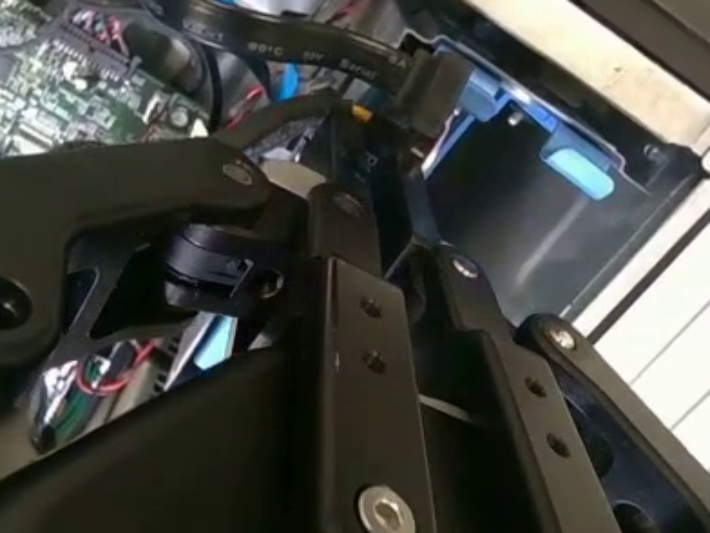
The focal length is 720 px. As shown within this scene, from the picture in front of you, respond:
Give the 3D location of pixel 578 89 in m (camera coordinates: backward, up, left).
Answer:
(-0.144, 0.036, -0.045)

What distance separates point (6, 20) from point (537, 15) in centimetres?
22.6

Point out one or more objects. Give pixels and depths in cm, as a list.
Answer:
- connector (421,80): 11.8 cm

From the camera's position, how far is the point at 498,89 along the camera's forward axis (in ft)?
0.503

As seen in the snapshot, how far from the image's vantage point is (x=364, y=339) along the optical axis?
0.088m

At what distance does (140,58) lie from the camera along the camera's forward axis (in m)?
0.277

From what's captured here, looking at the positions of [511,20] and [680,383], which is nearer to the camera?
[511,20]

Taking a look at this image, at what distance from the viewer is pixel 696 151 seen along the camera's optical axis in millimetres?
143

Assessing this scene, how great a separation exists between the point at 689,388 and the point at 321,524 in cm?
36.3

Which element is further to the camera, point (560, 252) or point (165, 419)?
point (560, 252)

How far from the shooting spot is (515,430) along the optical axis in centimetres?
8.8

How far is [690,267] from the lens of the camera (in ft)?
1.133

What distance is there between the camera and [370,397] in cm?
8.0

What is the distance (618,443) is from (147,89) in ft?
0.766

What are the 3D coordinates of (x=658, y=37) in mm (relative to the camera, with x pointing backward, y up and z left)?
(-131, 42, -56)

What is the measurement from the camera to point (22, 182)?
85 millimetres

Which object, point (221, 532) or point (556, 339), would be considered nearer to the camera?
point (221, 532)
